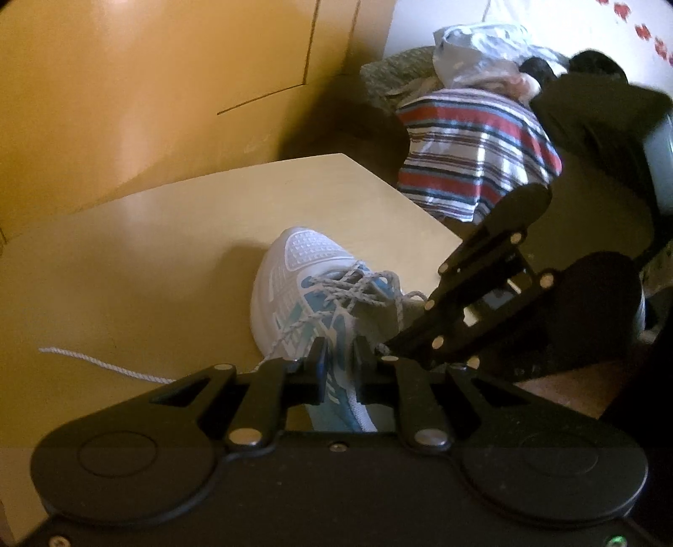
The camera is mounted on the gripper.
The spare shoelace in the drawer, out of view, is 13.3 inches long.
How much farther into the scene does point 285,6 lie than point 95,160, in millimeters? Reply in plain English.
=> by 185 millimetres
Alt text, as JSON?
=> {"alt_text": "Two black grippers working at a laced shoe on a tan table, with a pile of fabric in the background"}
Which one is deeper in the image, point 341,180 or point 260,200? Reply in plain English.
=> Point 341,180.
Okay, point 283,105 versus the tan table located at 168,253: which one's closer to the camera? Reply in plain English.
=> I'd say the tan table located at 168,253.
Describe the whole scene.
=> A white and light blue shoe sits on a tan tabletop, with a black gripper in the foreground and another reaching in from the right. One end of a lace trails across the table to the left. Behind are a glossy orange-brown wooden surface and a pile of items that includes a striped cloth.
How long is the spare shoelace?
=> The spare shoelace is 13.3 inches long.
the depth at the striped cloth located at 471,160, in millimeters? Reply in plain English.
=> The striped cloth located at 471,160 sits about 579 millimetres away.
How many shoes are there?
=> Just one shoe
